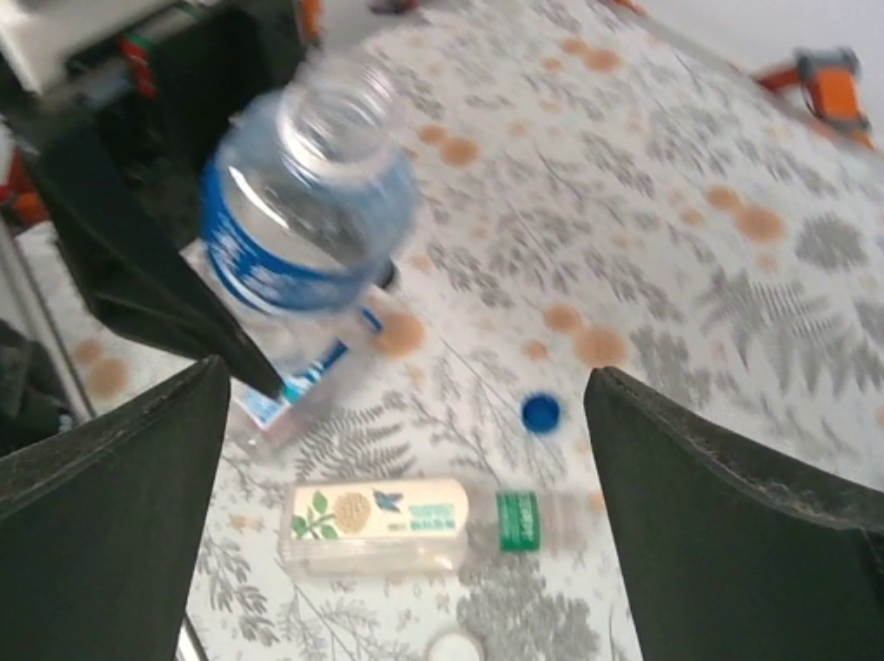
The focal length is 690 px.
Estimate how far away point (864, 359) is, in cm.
53.2
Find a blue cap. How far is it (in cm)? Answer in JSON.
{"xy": [539, 408], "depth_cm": 53.8}
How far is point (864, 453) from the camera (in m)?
0.494
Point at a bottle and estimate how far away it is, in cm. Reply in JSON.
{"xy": [396, 526], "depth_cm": 45.0}
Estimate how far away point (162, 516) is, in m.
0.109
